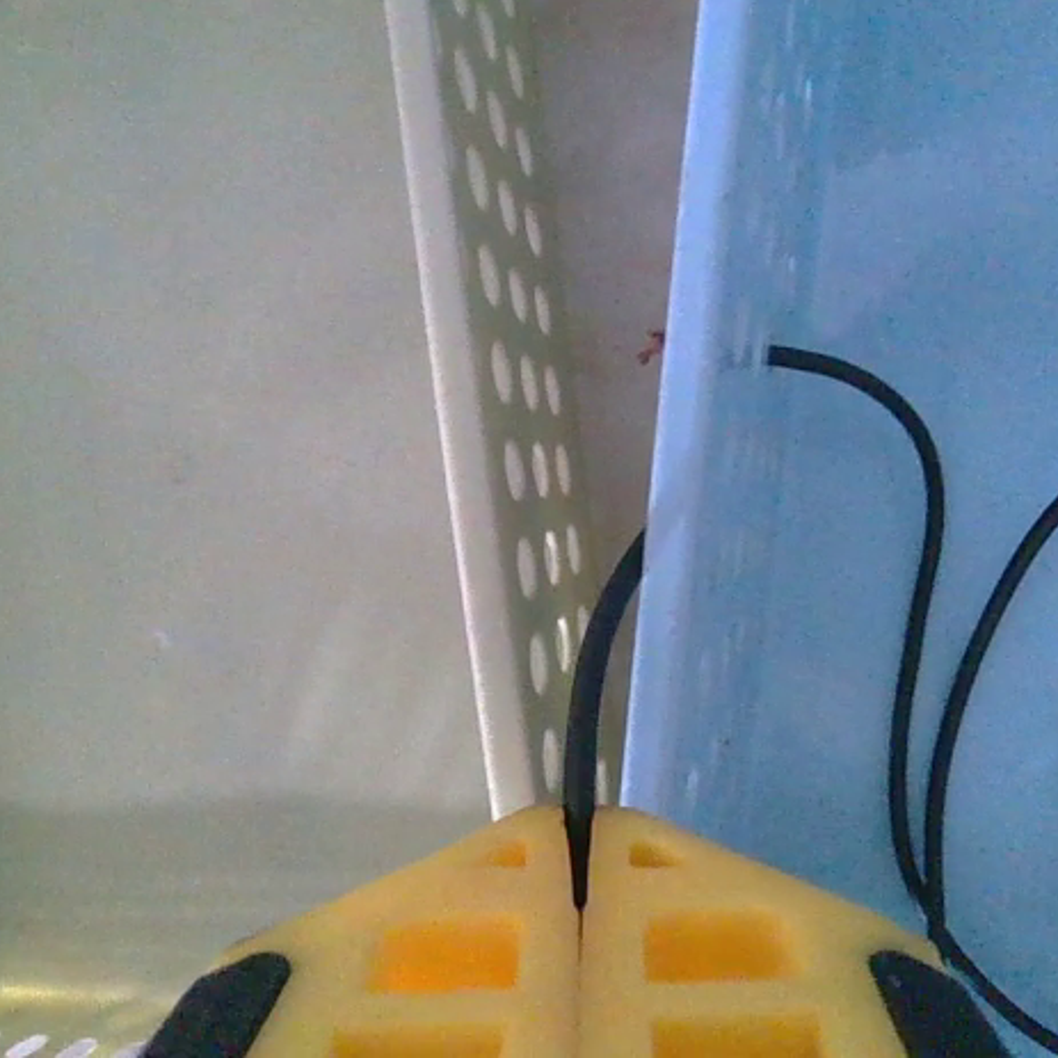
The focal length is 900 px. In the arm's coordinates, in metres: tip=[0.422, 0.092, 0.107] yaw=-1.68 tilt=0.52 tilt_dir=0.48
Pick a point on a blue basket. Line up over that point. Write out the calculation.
Blue basket: at (1002, 183)
Spot straight below the gripper: (707, 687)
Gap right in the picture ≈ 0.053 m
Gap up in the picture ≈ 0.093 m
Picture right, in the arm's axes = (cos(yaw), sin(yaw)) = (cos(-1.68), sin(-1.68)) = (-0.109, -0.994)
Picture up, in the arm's axes = (-sin(yaw), cos(yaw)) = (0.994, -0.109)
Move = gap right * picture right + gap up * picture up = 0.053 * (-0.109, -0.994) + 0.093 * (0.994, -0.109) = (0.087, -0.063) m
Target = tip + move = (0.422, 0.092) + (0.087, -0.063) = (0.509, 0.029) m
Distance to move = sqrt(0.087^2 + (-0.063)^2) = 0.107 m
Already lined up (within 0.02 m)? 0.107 >= 0.02, so no
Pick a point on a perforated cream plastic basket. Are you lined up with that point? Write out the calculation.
Perforated cream plastic basket: at (179, 590)
Spot straight below the gripper: (707, 687)
Gap right in the picture ≈ -0.126 m
Gap up in the picture ≈ 0.015 m
Picture right, in the arm's axes = (cos(yaw), sin(yaw)) = (cos(-1.68), sin(-1.68)) = (-0.109, -0.994)
Picture up, in the arm's axes = (-sin(yaw), cos(yaw)) = (0.994, -0.109)
Move = gap right * picture right + gap up * picture up = -0.126 * (-0.109, -0.994) + 0.015 * (0.994, -0.109) = (0.029, 0.124) m
Target = tip + move = (0.422, 0.092) + (0.029, 0.124) = (0.451, 0.216) m
Distance to move = sqrt(0.029^2 + 0.124^2) = 0.127 m
Lined up (within 0.02 m)? 0.127 >= 0.02, so no
